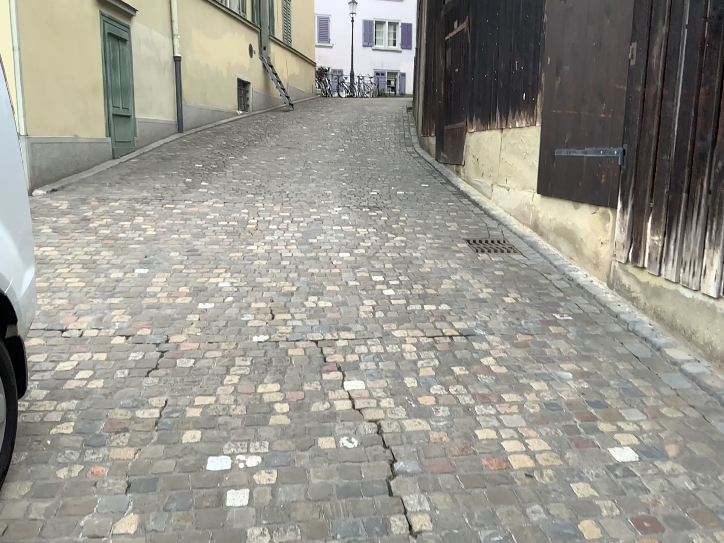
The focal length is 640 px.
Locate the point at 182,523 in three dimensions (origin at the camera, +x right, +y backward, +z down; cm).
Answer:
(-58, -207, 82)

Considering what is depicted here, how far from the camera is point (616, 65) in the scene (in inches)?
168

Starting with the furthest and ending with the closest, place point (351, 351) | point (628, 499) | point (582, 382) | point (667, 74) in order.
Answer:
point (667, 74), point (351, 351), point (582, 382), point (628, 499)

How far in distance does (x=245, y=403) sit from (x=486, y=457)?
1.07 meters

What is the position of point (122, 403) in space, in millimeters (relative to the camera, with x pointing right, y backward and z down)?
(-1047, -2780, 574)

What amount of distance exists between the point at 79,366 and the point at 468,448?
1883mm

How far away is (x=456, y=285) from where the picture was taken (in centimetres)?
451

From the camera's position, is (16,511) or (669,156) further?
(669,156)

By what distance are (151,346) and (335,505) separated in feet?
5.32

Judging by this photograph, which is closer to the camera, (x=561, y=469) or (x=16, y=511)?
(x=16, y=511)

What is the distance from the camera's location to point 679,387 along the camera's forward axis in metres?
3.08

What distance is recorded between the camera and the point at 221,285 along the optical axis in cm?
437

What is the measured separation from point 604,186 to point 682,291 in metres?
1.15

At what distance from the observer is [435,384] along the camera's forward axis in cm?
306

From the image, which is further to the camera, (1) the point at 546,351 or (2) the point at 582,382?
(1) the point at 546,351

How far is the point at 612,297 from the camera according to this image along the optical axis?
4.30 meters

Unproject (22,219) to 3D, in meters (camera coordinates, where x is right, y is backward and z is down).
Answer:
(-1.32, -2.46, -0.20)

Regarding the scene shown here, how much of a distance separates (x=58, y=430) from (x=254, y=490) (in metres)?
0.91

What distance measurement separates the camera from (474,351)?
3439 mm

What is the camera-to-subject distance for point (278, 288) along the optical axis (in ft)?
14.3

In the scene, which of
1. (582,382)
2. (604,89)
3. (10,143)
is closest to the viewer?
(10,143)

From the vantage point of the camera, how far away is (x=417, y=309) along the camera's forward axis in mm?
4044

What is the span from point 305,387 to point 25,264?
1302 millimetres
